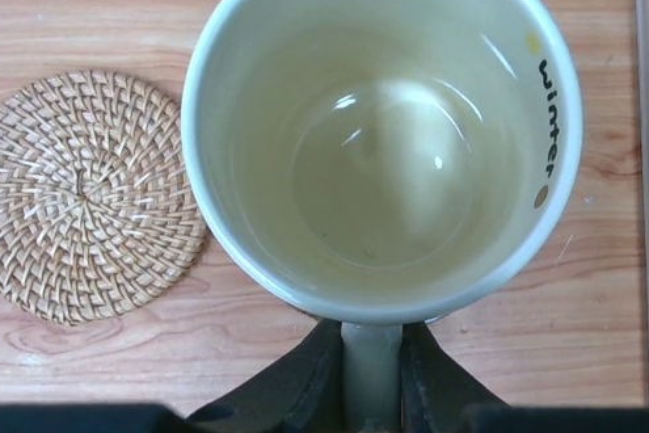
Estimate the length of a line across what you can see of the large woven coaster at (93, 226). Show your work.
True span ≈ 9.7 cm
Opposite edges: (55, 76), (109, 317)
Span in the image = √((109 − 55)² + (317 − 76)²) = 247 px
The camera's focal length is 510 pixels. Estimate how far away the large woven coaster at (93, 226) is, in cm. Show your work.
Distance = focal length × true span ÷ span in the image = 510 × 9.7 ÷ 247 = 20.0 cm
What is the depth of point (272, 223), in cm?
11.9
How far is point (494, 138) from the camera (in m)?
0.127
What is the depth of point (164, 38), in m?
0.204
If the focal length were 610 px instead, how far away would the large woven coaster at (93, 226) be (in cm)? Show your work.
Distance = focal length × true span ÷ span in the image = 610 × 9.7 ÷ 247 = 24.0 cm
